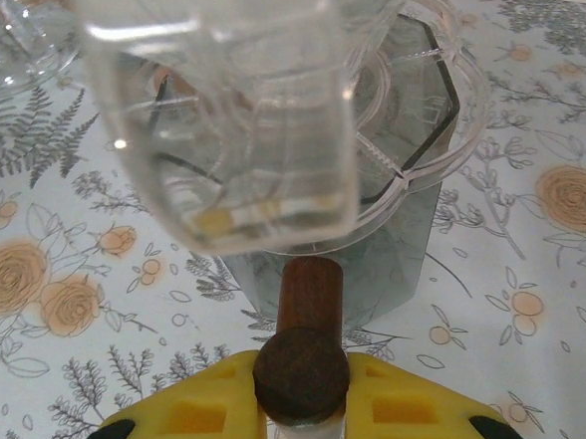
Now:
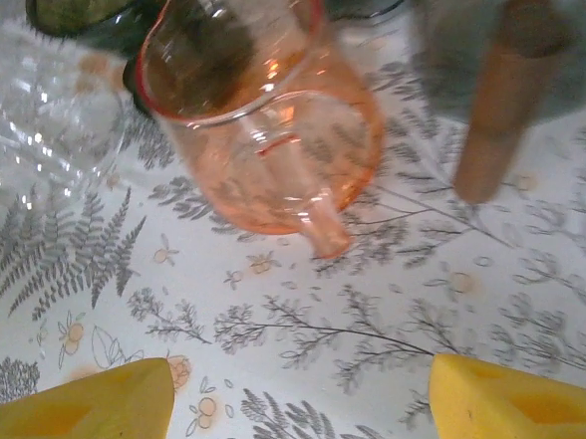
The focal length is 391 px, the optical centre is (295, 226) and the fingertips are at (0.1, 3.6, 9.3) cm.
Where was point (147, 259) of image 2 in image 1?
[98, 147]
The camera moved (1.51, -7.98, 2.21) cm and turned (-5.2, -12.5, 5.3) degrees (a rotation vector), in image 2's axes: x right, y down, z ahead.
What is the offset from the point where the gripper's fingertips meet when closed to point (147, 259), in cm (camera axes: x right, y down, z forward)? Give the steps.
Match in image 1: (98, 147)
Lens distortion: small
Corrected for the turn = (98, 147) rotated by (5.2, 12.5, -5.3) degrees = (186, 131)
Parallax in y = 131 − 259 = -128 px
Pixels from centre = 131 − 226 = -95 px
Depth = (focal length × move down − pixels from centre × move ahead) ÷ parallax = (391 × (-7.98) − (-95) × 2.21) ÷ (-128) = (-3120.18 − (-209.95)) ÷ (-128) = -2910.23 ÷ (-128) = 22.7 cm
Right of the camera = (x − centre x) × depth ÷ focal length = (147 − 295) × 22.7 ÷ 391 = -8.6 cm
Down from the camera = (y − centre y) × depth ÷ focal length = (259 − 226) × 22.7 ÷ 391 = 1.9 cm
Offset = (right, down, depth) − fingertips = (-8.6, 1.9, 22.7) − (0.1, 3.6, 9.3) = (-8.7, -1.7, 13.4) cm
Would closing now pinch that exact spot? no
